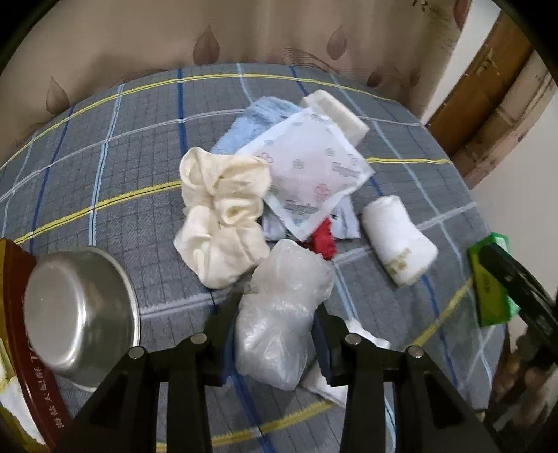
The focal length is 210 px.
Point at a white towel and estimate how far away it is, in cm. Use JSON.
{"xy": [405, 252], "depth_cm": 16.5}
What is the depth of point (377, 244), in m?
0.180
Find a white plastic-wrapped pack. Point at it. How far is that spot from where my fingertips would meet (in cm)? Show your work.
Where the fingertips would meet: pixel (274, 296), depth: about 13.1 cm
White plastic-wrapped pack: pixel (291, 282), depth: about 9.8 cm
Ahead = object depth - fingertip depth = 9.8 - 13.1 = -3.3 cm
Right of the fingertips: about 0.8 cm
Down from the fingertips: about -1.5 cm
Straight-line distance = sqrt(ahead^2 + right^2 + down^2) = sqrt((-3.3)^2 + 0.8^2 + (-1.5)^2) = 3.7 cm
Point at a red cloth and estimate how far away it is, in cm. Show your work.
Pixel: (322, 243)
Opposite edges: (315, 230), (336, 248)
Size in the image = sqrt((336 - 315)^2 + (248 - 230)^2) = 28 px
Real size: about 2.3 cm
Distance = focal length * real size / size in the image = 210 * 2.3 / 28 = 17.2 cm
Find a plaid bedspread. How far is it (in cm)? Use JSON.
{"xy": [96, 178], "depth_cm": 16.3}
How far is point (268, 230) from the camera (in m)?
0.165
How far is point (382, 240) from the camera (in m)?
0.174
